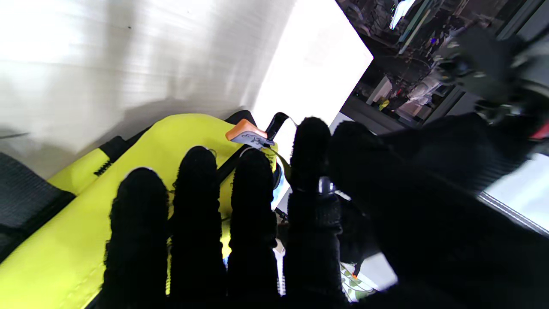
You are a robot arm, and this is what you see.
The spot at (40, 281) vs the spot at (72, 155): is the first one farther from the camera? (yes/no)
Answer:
No.
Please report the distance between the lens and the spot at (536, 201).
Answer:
75.1 cm.
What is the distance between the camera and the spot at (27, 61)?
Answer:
9.3 cm.
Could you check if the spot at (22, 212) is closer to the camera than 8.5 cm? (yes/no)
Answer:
No.
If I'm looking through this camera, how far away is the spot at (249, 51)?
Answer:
20.4 cm.
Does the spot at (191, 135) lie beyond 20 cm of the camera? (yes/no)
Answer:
No.
